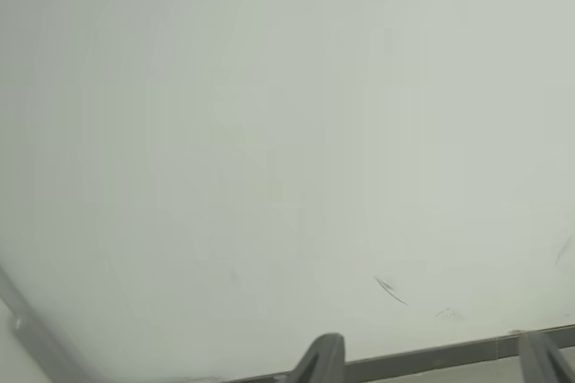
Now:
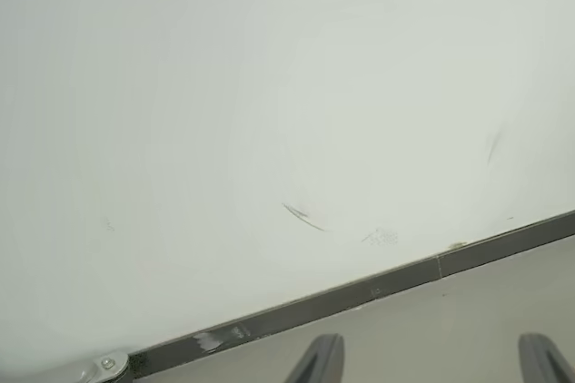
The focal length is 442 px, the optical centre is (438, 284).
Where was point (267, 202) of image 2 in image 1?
[362, 273]
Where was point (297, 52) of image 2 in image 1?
[413, 161]
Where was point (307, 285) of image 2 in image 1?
[378, 347]
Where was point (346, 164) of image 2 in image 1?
[433, 250]
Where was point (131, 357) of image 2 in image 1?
out of view
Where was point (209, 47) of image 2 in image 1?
[347, 151]
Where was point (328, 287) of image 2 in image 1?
[395, 352]
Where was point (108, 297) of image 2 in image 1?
[214, 331]
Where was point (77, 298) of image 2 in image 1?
[190, 328]
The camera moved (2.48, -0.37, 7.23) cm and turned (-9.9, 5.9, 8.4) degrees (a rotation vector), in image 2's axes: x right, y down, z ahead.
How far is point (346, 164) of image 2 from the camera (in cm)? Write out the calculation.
Same point in image 1: (433, 250)
Lens distortion: small
Without the rotation = (433, 250) rotated by (9.9, -5.9, -8.4) degrees = (376, 176)
Parallax in x = 376 - 346 = 30 px
Pixels from centre = 376 - 438 = -62 px
Depth = (focal length * move right - pixels from centre * move ahead) / parallax = (442 * 2.48 - (-62) * 7.23) / 30 = (1096.16 - (-448.26)) / 30 = 1544.42 / 30 = 51.5 cm
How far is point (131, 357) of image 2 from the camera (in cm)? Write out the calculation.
Same point in image 1: out of view, so can't triangulate
Estimated depth ~ 59.9 cm
